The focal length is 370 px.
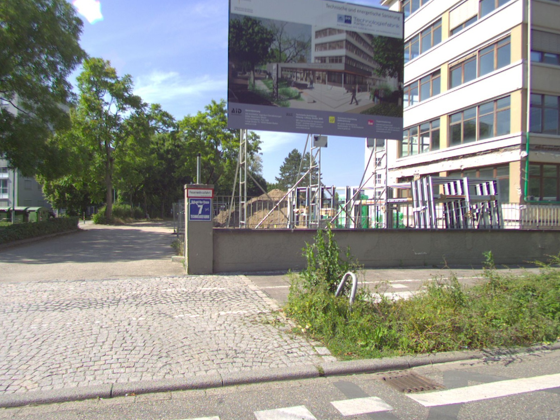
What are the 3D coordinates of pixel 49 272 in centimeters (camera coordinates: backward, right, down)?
(-785, -518, 136)

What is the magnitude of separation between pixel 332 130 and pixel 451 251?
14.8 ft

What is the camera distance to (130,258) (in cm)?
1049

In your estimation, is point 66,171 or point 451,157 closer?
point 66,171

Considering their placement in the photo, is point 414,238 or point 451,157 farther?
point 451,157

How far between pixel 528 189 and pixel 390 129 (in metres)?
17.6

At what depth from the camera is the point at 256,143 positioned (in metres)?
35.2

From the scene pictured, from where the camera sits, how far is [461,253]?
10493 millimetres

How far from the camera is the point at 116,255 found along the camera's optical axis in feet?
36.6

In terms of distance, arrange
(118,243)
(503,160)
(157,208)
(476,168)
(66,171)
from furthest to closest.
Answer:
(157,208) > (476,168) > (503,160) > (66,171) > (118,243)

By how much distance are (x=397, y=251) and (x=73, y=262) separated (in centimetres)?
853

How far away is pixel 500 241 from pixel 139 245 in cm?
1281

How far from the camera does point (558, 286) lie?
19.3ft

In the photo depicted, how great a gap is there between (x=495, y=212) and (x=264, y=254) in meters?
8.43

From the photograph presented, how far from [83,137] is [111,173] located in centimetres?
416

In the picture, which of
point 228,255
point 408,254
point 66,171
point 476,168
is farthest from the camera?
point 476,168

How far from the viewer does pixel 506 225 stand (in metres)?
12.5

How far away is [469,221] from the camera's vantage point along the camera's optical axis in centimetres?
1193

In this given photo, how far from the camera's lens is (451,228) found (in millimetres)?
10379

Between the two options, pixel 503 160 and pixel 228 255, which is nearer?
pixel 228 255

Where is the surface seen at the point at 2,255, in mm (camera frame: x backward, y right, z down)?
(-10586, -8482, 1344)

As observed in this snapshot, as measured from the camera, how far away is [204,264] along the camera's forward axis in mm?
8092

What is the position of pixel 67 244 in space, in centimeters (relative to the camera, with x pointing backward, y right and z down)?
(-1475, -890, 141)
